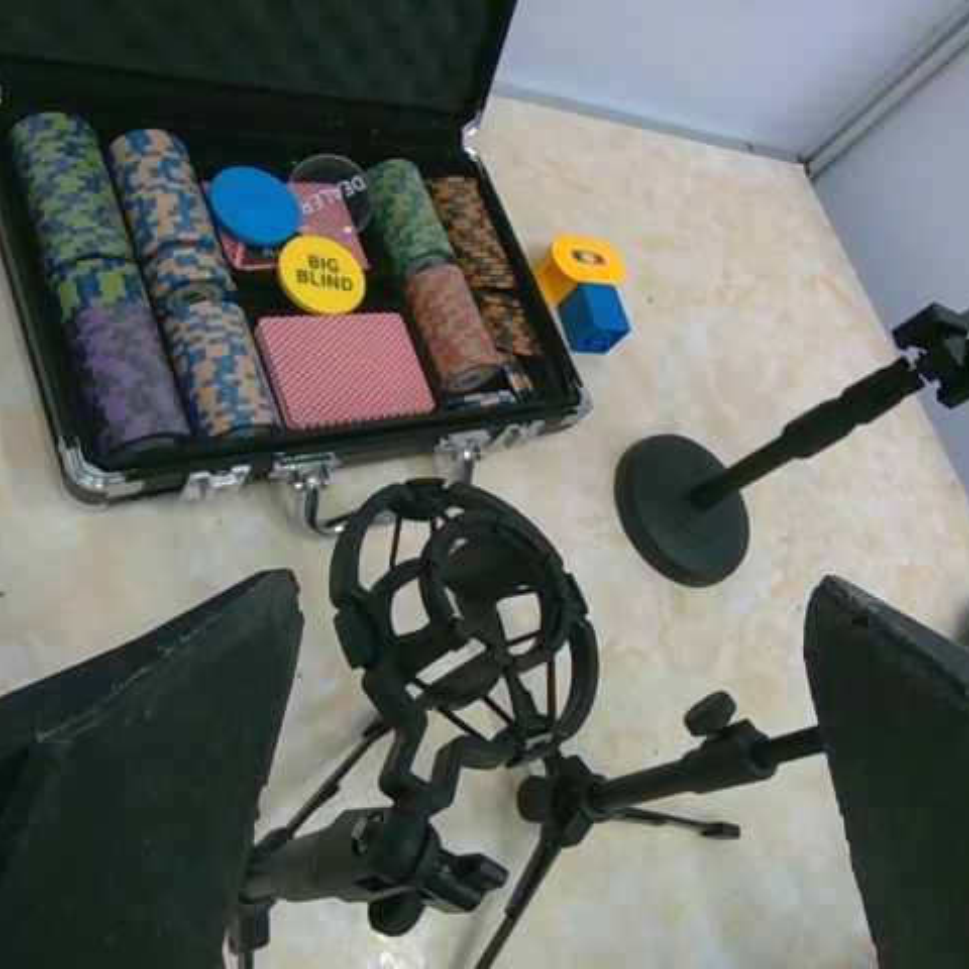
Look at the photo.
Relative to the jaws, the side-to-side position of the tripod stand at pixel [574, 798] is 1.5 centimetres right.
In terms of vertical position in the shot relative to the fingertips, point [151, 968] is further down.
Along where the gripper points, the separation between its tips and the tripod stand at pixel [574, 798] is 7.5 centimetres.
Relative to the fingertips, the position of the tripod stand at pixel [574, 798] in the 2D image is lower.
